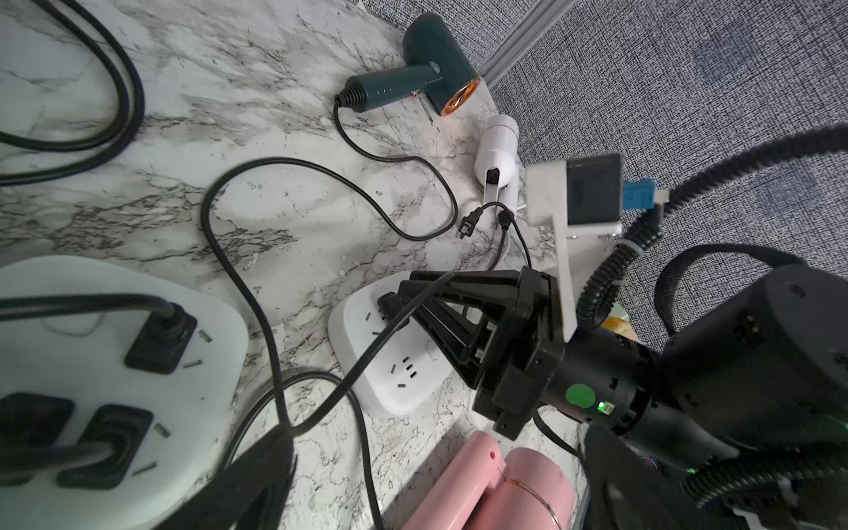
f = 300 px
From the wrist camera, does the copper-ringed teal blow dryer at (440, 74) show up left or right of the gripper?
right
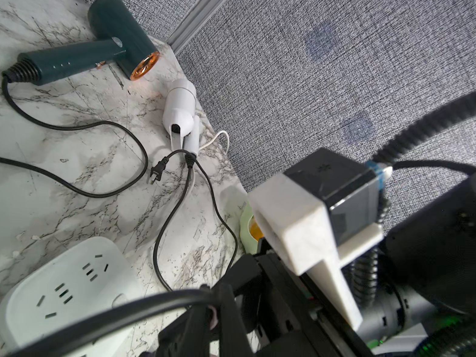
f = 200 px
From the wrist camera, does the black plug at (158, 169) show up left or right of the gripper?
left
